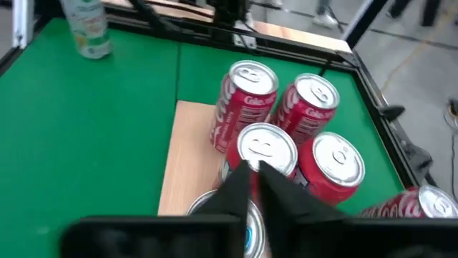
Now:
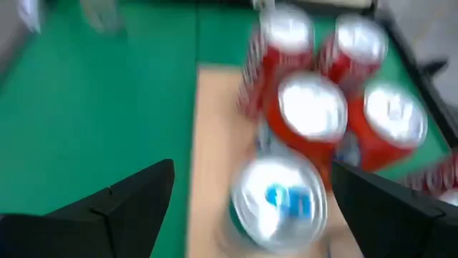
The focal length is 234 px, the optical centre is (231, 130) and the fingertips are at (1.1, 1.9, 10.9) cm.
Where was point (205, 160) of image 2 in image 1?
[173, 188]
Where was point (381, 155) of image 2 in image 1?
[324, 195]
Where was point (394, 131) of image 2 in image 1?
[337, 174]
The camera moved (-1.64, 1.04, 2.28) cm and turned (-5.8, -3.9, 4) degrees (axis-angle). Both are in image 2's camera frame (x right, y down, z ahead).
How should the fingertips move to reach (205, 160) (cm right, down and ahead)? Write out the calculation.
In image 1: (173, 188)
Lens distortion: small
Corrected for the turn = (173, 188) rotated by (5.8, 3.9, -4) degrees = (194, 166)
Parallax in x = 194 - 205 = -11 px
Pixels from centre = 194 - 231 = -37 px
Depth = (focal length × move right - pixels from centre × move ahead) / parallax = (234 × (-1.64) - (-37) × 2.28) / (-11) = (-383.76 - (-84.36)) / (-11) = -299.4 / (-11) = 27.2 cm
Right of the camera = (x - centre x) × depth / focal length = (205 - 231) × 27.2 / 234 = -3.0 cm
Down from the camera = (y - centre y) × depth / focal length = (160 - 130) × 27.2 / 234 = 3.5 cm
From the fingertips = (right, down, depth) - fingertips = (-3.0, 3.5, 27.2) - (1.1, 1.9, 10.9) = (-4.1, 1.6, 16.3) cm
Between the fingers? no
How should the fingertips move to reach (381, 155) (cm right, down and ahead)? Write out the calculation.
In image 1: (324, 195)
Lens distortion: small
Corrected for the turn = (324, 195) rotated by (5.8, 3.9, -4) degrees = (344, 164)
Parallax in x = 344 - 381 = -37 px
Pixels from centre = 344 - 231 = 113 px
Depth = (focal length × move right - pixels from centre × move ahead) / parallax = (234 × (-1.64) - 113 × 2.28) / (-37) = (-383.76 - 257.64) / (-37) = -641.4 / (-37) = 17.3 cm
Right of the camera ≈ 11.2 cm
Down from the camera ≈ 1.8 cm
From the fingertips = (right, down, depth) - fingertips = (11.2, 1.8, 17.3) - (1.1, 1.9, 10.9) = (10.1, -0.1, 6.4) cm
Between the fingers? no
